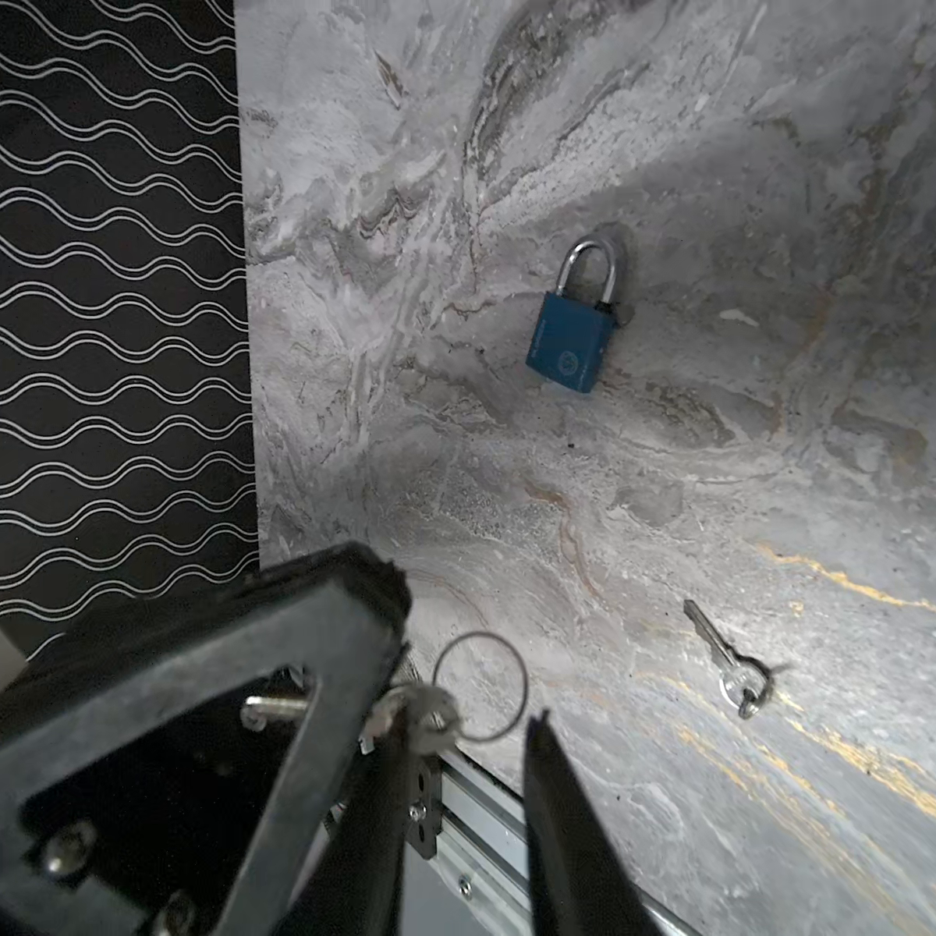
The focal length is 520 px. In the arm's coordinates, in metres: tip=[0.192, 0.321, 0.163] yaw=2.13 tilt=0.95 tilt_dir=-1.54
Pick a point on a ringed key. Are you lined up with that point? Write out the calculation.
Ringed key: at (420, 712)
Where the gripper would land if lowered vertically: (778, 589)
Offset right in the picture ≈ -0.019 m
Offset up in the picture ≈ -0.002 m
Picture right, in the arm's axes = (cos(yaw), sin(yaw)) = (cos(2.13), sin(2.13)) = (-0.531, 0.848)
Picture up, in the arm's axes = (-sin(yaw), cos(yaw)) = (-0.848, -0.531)
Move = offset right * picture right + offset up * picture up = -0.019 * (-0.531, 0.848) + (-0.002) * (-0.848, -0.531) = (0.012, -0.015) m
Target = tip + move = (0.192, 0.321) + (0.012, -0.015) = (0.204, 0.306) m
Length of the move = sqrt(0.012^2 + (-0.015)^2) = 0.019 m
Lined up (within 0.02 m)? 0.019 < 0.02, so yes
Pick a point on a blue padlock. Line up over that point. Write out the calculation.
Blue padlock: at (575, 340)
Where the gripper would land if lowered vertically: (778, 589)
Offset right in the picture ≈ -0.078 m
Offset up in the picture ≈ 0.092 m
Picture right, in the arm's axes = (cos(yaw), sin(yaw)) = (cos(2.13), sin(2.13)) = (-0.531, 0.848)
Picture up, in the arm's axes = (-sin(yaw), cos(yaw)) = (-0.848, -0.531)
Move = offset right * picture right + offset up * picture up = -0.078 * (-0.531, 0.848) + 0.092 * (-0.848, -0.531) = (-0.037, -0.115) m
Target = tip + move = (0.192, 0.321) + (-0.037, -0.115) = (0.155, 0.206) m
Length of the move = sqrt((-0.037)^2 + (-0.115)^2) = 0.121 m
Lined up already (within 0.02 m)? 0.121 >= 0.02, so no
